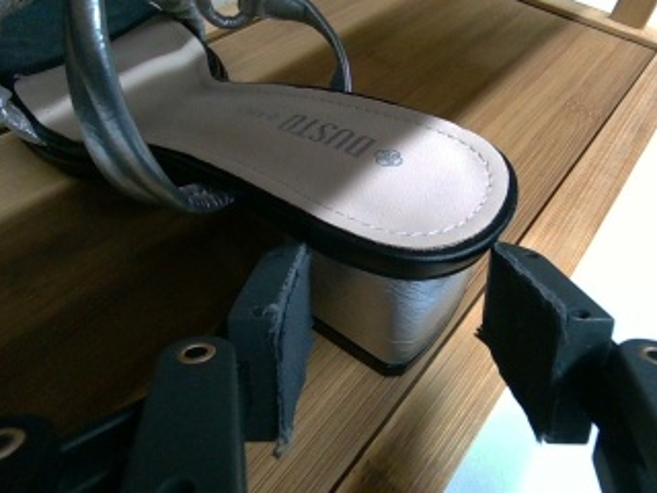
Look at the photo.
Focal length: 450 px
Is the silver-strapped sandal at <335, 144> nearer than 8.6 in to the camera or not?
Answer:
Yes
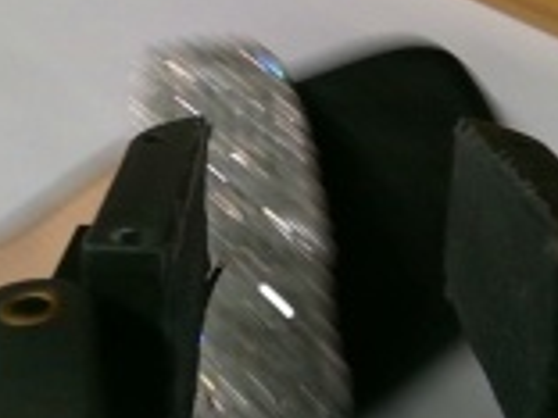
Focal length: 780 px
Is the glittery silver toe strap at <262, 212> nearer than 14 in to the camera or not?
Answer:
Yes
